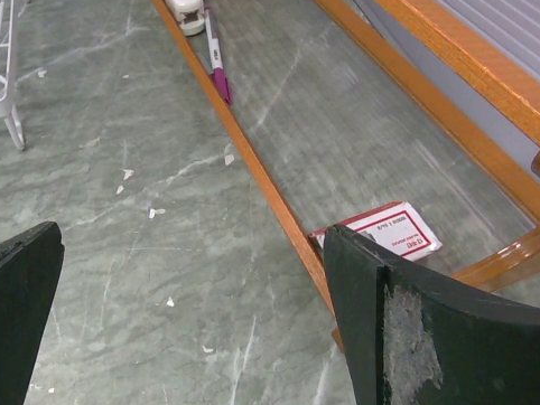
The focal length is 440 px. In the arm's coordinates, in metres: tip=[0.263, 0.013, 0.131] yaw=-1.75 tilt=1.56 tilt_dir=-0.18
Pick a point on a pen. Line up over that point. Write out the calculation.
Pen: at (219, 75)
Where the gripper would land: (199, 350)
Offset right in the picture ≈ 0.014 m
Offset up in the picture ≈ 0.231 m
Picture right, in the arm's axes = (cos(yaw), sin(yaw)) = (cos(-1.75), sin(-1.75)) = (-0.178, -0.984)
Picture up, in the arm's axes = (-sin(yaw), cos(yaw)) = (0.984, -0.178)
Move = offset right × picture right + offset up × picture up = 0.014 × (-0.178, -0.984) + 0.231 × (0.984, -0.178) = (0.225, -0.055) m
New position = tip + move = (0.263, 0.013) + (0.225, -0.055) = (0.488, -0.042) m
Length of the move = √(0.225² + (-0.055)²) = 0.232 m
Lined up to begin with (within 0.02 m)? 0.232 ≥ 0.02, so no
